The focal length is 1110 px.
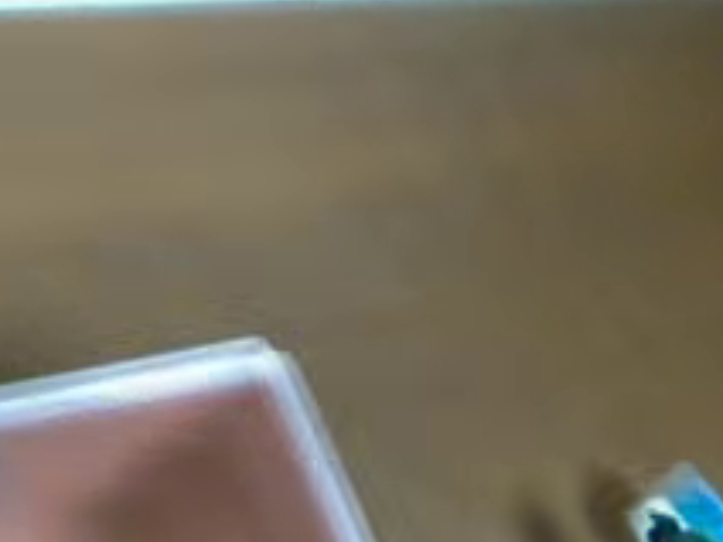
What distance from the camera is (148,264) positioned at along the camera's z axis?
1.594ft

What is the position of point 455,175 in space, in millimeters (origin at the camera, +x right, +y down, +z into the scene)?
(49, -51, 587)

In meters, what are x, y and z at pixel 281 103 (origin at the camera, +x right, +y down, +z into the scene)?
(-0.043, -0.088, 0.579)

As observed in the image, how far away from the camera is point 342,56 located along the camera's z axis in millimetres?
619

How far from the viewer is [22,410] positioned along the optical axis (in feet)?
1.07

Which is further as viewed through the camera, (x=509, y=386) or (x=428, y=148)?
(x=428, y=148)

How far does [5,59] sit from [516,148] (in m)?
0.28

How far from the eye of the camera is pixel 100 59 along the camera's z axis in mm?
556

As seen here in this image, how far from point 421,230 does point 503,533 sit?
6.30 inches

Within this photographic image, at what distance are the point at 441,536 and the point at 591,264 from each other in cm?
18.8

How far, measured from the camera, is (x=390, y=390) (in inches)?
19.12

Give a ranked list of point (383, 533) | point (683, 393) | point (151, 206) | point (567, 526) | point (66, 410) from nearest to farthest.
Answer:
point (66, 410)
point (383, 533)
point (567, 526)
point (151, 206)
point (683, 393)

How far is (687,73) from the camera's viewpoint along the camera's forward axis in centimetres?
72.1

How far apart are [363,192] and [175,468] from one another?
0.20 metres

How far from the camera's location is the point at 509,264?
21.93 inches

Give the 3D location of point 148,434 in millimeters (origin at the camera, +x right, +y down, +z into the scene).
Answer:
(-71, 54, 370)

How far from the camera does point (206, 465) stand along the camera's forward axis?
1.318 ft

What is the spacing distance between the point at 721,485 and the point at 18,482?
31.4 cm

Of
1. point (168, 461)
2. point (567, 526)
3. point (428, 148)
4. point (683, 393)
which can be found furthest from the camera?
point (428, 148)

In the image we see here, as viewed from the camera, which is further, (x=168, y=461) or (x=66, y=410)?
(x=168, y=461)

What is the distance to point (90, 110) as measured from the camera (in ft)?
1.74

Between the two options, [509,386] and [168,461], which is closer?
[168,461]

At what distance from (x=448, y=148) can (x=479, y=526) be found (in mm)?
219
